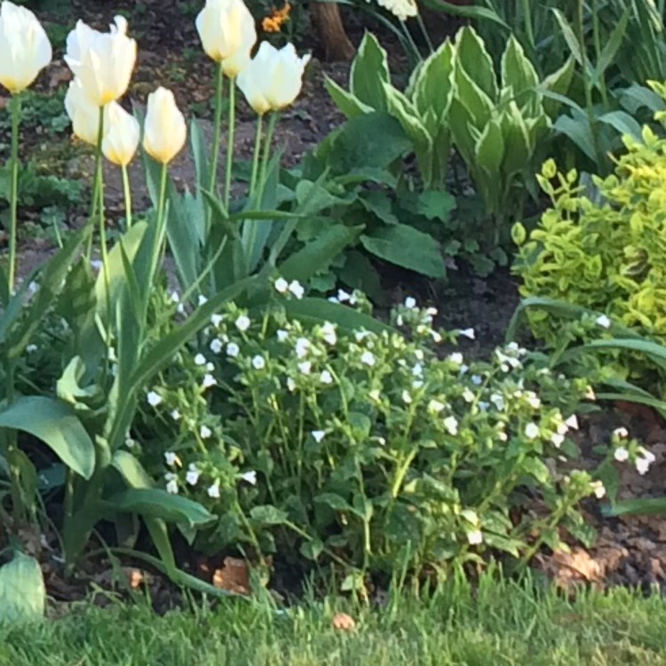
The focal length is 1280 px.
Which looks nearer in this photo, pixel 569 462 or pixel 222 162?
pixel 569 462

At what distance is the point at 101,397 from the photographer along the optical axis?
248 cm

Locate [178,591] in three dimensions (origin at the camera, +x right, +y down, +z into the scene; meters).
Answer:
(-0.32, 0.53, 2.63)

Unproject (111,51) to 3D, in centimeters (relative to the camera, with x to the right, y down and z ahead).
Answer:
(-38, -48, 218)

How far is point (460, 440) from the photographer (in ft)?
8.53

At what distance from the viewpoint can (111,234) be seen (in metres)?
3.76

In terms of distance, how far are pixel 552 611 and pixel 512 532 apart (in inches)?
10.0

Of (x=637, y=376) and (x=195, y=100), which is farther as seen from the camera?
(x=195, y=100)

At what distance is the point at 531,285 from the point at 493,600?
1042 mm

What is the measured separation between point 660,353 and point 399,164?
4.21ft

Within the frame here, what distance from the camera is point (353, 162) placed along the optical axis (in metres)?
3.75

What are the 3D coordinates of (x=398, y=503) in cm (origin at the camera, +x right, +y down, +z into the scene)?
(13, 35, 263)

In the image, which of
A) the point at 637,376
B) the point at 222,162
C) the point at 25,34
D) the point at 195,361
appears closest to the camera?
the point at 25,34

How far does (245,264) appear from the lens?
9.99 ft

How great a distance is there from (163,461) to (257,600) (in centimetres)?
39

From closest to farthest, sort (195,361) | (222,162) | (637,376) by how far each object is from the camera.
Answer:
(195,361) < (637,376) < (222,162)

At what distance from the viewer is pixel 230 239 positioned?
9.71 feet

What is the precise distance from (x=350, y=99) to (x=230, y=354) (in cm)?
139

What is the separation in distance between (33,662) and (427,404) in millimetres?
932

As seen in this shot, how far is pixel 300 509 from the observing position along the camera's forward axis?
2.66m

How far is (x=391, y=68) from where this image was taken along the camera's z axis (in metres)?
5.59

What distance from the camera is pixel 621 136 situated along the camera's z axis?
3.85 m

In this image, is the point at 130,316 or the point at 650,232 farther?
the point at 650,232
